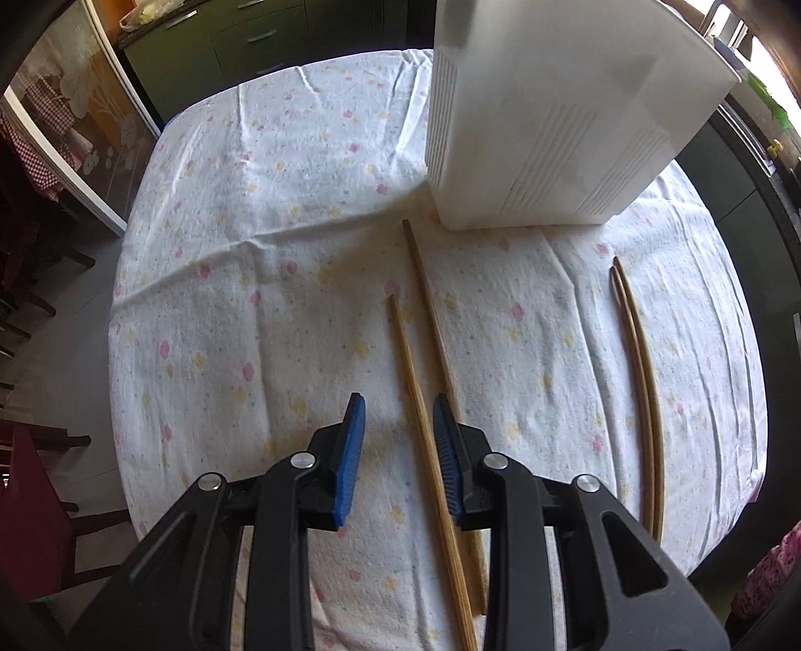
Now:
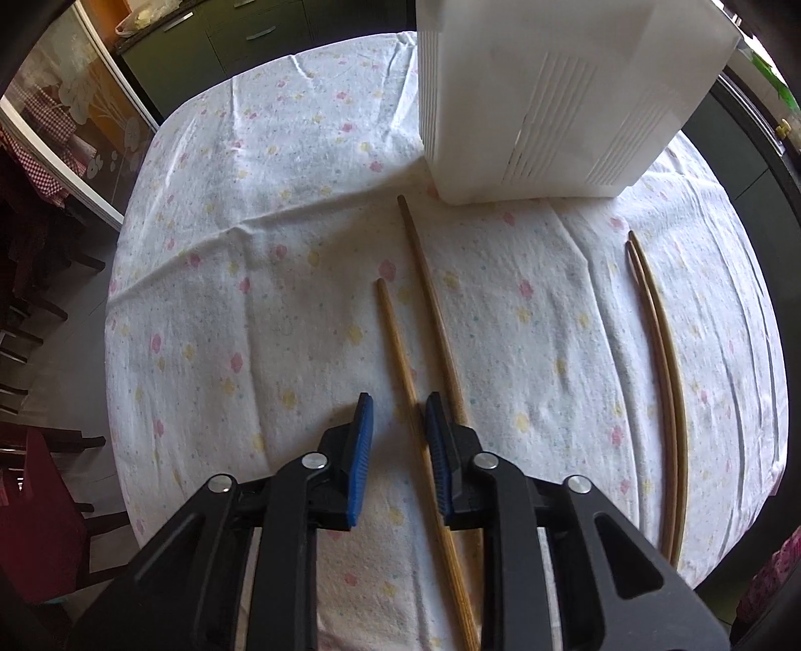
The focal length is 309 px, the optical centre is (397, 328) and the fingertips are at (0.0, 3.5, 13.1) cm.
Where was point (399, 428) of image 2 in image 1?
[402, 434]
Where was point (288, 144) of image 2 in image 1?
[296, 161]
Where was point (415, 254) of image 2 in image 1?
[418, 275]
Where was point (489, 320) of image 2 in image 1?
[483, 339]
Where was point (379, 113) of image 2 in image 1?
[385, 135]
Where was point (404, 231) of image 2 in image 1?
[408, 253]
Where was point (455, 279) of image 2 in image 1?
[454, 300]
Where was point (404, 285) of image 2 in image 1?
[407, 304]
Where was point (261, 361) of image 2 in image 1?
[272, 371]
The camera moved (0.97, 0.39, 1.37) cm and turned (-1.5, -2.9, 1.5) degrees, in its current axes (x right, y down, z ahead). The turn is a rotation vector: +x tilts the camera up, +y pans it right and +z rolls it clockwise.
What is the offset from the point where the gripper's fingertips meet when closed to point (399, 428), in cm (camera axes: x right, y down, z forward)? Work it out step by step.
Match in image 1: (402, 434)
Lens distortion: small
With the camera's turn undone = (402, 434) rotated by (1.5, 2.9, -1.5) degrees = (420, 425)
Shift in x = 420 - 399 = 21 px
Pixels from centre = 420 - 397 = 23 px
Depth = (focal length × move right - pixels from centre × move ahead) / shift = (309 × 0.97 - 23 × 1.37) / 21 = (299.73 - 31.51) / 21 = 268.22 / 21 = 12.8 cm
Right of the camera ≈ 0.1 cm
Down from the camera ≈ 4.3 cm
Offset = (right, down, depth) - fingertips = (0.1, 4.3, 12.8) - (0.0, 3.5, 13.1) = (0.1, 0.8, -0.3) cm
Would closing now pinch that exact spot? yes
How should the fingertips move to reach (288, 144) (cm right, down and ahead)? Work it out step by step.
Match in image 1: (296, 161)
Lens distortion: too large to triangulate
Estimated depth ≈ 17.5 cm
Right of the camera ≈ -7.5 cm
Down from the camera ≈ -12.6 cm
Offset = (right, down, depth) - fingertips = (-7.5, -12.6, 17.5) - (0.0, 3.5, 13.1) = (-7.5, -16.1, 4.4) cm
Would closing now pinch that exact spot? no
